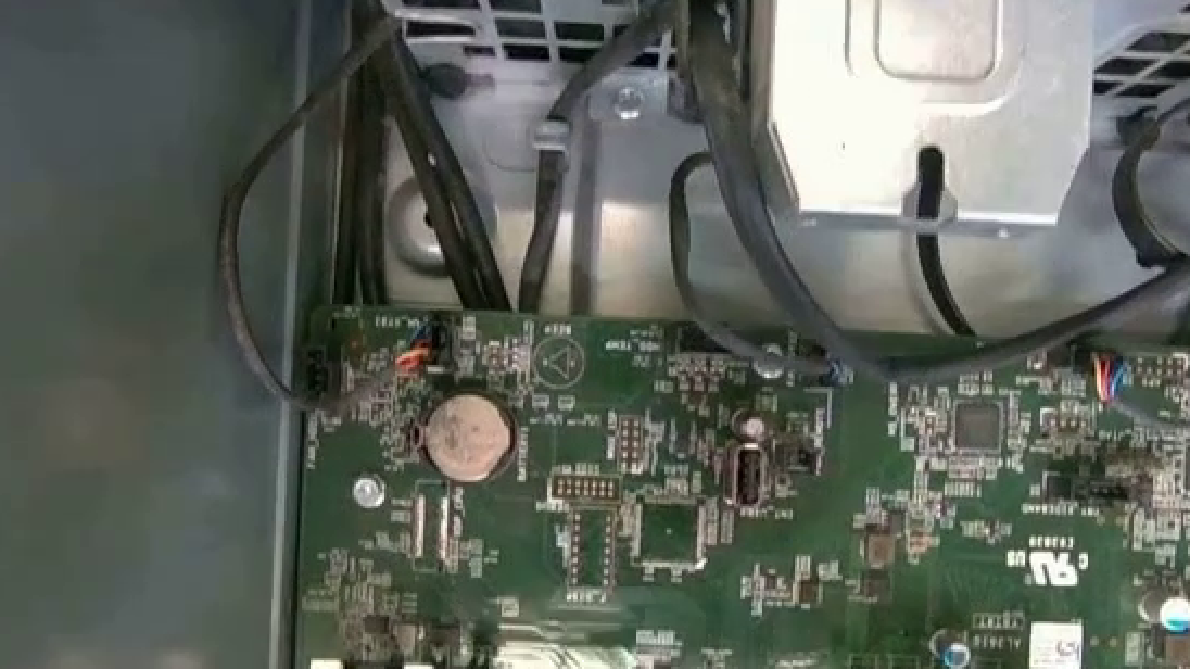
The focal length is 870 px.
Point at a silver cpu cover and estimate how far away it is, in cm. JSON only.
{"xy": [923, 1], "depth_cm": 12.6}
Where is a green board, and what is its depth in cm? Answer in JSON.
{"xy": [695, 522], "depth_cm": 20.7}
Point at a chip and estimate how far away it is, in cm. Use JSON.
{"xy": [976, 418], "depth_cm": 20.9}
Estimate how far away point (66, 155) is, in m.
0.12
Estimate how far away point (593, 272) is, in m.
0.22
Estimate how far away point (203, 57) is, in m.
0.15
